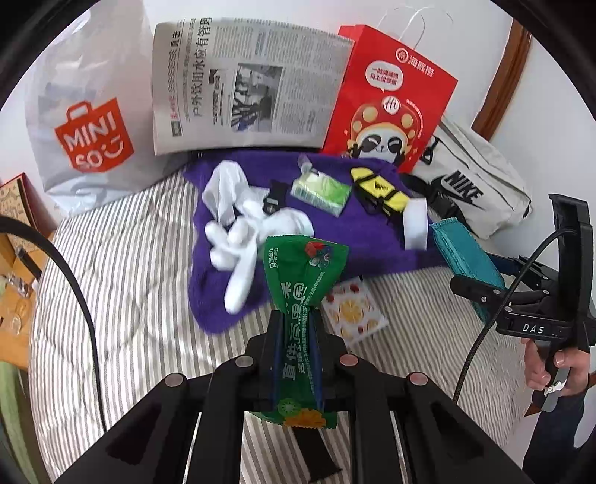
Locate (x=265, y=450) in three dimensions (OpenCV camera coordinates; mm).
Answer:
(-24, 156, 136)

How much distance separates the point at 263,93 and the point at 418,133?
303 mm

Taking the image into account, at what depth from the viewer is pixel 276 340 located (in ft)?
0.299

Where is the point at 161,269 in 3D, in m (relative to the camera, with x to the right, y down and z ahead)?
(-0.140, 0.012, 0.213)

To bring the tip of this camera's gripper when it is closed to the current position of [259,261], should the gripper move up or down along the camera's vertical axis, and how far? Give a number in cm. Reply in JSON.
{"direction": "up", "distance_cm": 3.2}

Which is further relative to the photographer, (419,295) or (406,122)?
(406,122)

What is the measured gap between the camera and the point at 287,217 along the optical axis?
240 mm

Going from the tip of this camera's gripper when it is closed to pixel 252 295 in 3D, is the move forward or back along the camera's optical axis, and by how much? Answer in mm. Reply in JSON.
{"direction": "forward", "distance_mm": 74}

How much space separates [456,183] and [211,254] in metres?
0.484

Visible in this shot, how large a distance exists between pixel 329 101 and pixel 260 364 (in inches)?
13.93

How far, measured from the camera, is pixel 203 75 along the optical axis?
204 mm

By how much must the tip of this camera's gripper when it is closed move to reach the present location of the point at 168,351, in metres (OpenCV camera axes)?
(-0.111, 0.048, 0.038)

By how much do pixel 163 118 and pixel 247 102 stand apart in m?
0.120

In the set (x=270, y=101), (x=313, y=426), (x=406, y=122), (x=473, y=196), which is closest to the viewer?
(x=313, y=426)

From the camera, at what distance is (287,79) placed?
0.802 feet

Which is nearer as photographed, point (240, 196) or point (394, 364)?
point (394, 364)

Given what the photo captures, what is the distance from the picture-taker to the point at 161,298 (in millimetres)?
196

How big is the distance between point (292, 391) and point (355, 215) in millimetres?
275

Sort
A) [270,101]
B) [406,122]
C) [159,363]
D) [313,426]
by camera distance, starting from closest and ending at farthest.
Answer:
[313,426]
[159,363]
[270,101]
[406,122]

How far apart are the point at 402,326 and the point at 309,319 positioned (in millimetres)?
175

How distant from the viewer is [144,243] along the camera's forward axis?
0.737 feet

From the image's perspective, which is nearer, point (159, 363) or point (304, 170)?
point (159, 363)

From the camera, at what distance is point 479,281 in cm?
14.7

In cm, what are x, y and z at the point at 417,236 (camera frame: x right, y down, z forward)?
(16.0, -2.9, 26.6)

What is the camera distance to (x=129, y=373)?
0.472 ft

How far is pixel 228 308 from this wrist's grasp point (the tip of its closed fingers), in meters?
0.063

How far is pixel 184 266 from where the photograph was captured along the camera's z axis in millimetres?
222
